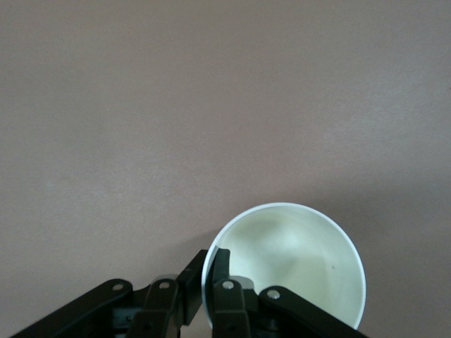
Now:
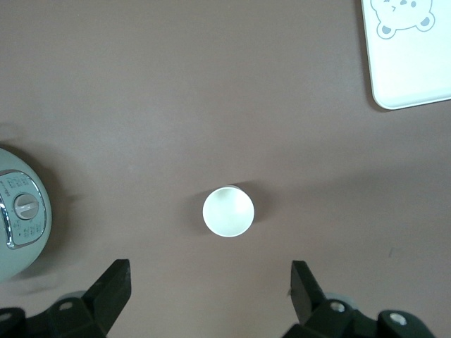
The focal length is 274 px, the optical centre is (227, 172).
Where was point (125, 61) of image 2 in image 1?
out of view
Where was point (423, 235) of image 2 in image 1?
out of view
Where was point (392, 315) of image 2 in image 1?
on the gripper
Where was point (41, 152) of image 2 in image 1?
out of view
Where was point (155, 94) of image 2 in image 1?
[107, 36]
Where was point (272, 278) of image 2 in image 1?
out of view
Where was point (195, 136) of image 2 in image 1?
[187, 111]
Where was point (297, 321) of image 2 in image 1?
on the gripper
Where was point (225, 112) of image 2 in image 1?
[247, 61]
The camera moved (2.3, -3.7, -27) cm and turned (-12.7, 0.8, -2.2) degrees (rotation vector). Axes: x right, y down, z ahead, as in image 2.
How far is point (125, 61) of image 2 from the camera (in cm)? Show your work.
Match in image 1: out of view, so can't triangulate
Depth ~ 47.0 cm
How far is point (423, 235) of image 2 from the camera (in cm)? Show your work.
Match in image 1: out of view, so can't triangulate
Depth ~ 48.8 cm
